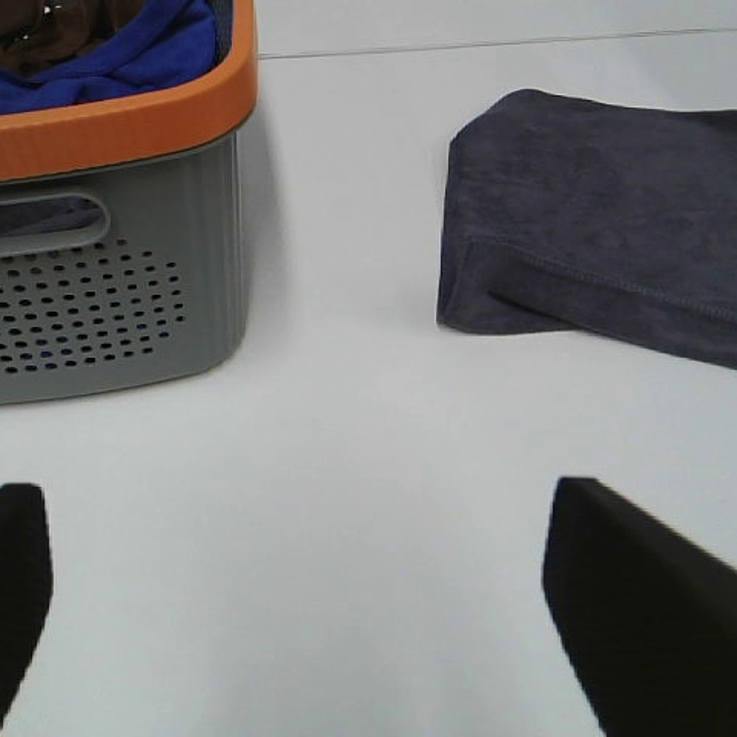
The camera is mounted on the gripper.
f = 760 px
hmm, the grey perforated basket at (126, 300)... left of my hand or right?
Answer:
left
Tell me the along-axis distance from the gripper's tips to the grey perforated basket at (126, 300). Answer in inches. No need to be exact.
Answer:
10
